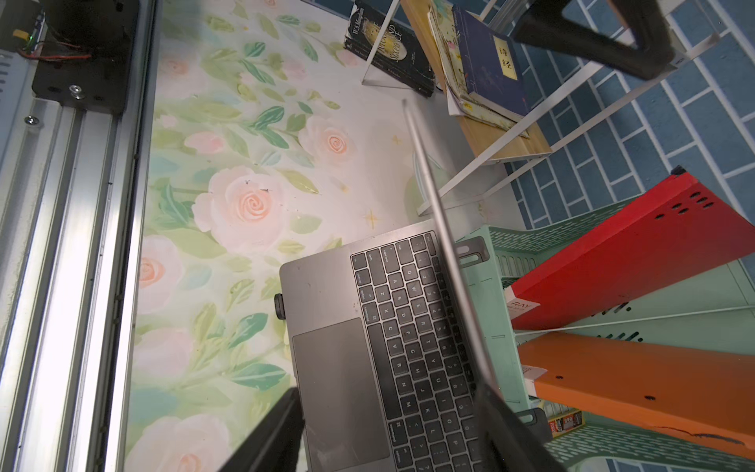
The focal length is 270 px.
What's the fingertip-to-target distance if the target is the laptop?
About 20.5 cm.

